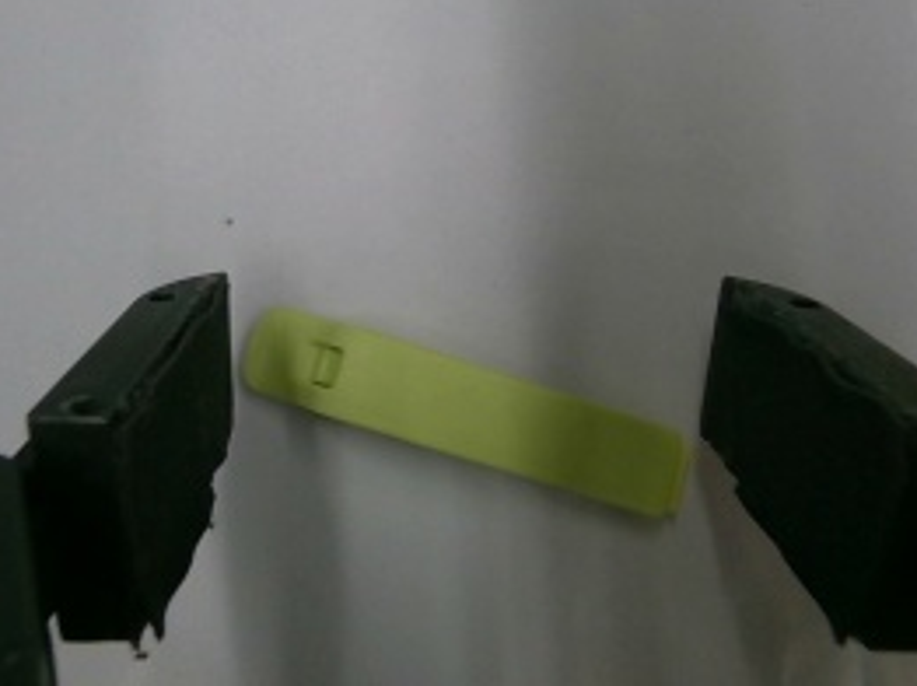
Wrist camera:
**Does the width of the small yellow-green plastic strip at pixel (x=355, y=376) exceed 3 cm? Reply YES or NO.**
NO

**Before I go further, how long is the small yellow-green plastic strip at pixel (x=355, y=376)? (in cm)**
roughly 6.7 cm

